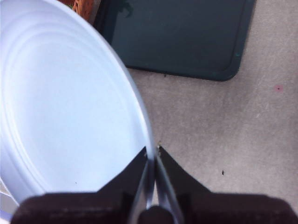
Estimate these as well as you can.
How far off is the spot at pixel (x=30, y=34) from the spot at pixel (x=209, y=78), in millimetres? approximately 230 mm
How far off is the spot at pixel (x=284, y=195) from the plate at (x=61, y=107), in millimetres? approximately 270 mm
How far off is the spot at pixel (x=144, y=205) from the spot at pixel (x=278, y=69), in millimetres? approximately 271 mm
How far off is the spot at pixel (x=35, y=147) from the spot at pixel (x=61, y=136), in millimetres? approximately 39 mm
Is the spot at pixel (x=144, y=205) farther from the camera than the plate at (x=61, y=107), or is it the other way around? the plate at (x=61, y=107)
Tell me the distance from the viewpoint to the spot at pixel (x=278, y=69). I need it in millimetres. approximately 285 mm
